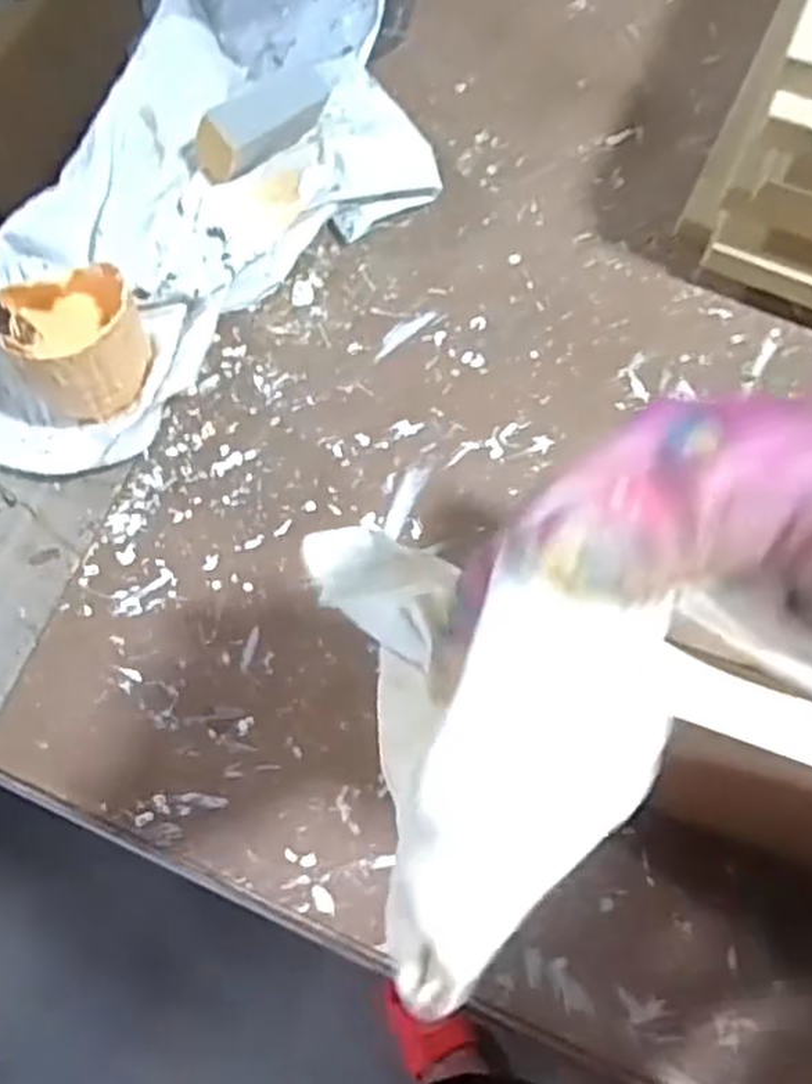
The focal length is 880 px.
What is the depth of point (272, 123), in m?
0.426
